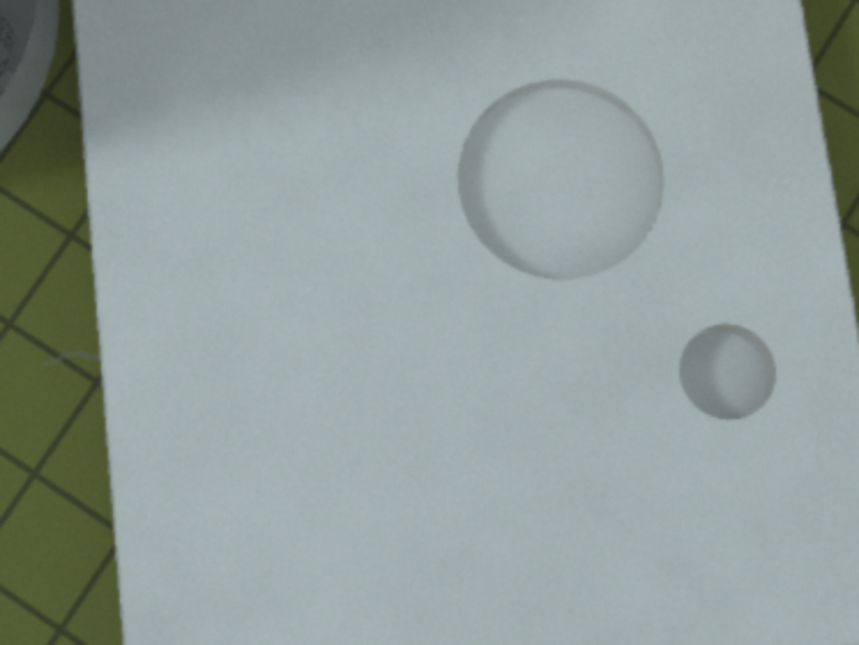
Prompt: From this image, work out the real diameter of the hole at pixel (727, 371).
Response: 1.4 cm

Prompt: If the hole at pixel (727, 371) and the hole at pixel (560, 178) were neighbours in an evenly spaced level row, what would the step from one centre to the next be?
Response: 3.7 cm

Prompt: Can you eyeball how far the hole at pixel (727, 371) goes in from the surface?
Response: 0.7 cm

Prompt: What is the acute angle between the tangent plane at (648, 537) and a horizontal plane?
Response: 0°

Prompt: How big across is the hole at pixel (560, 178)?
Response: 3.1 cm

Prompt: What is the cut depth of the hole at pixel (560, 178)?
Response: 0.5 cm

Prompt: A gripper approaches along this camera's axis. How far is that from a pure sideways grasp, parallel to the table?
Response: 81°

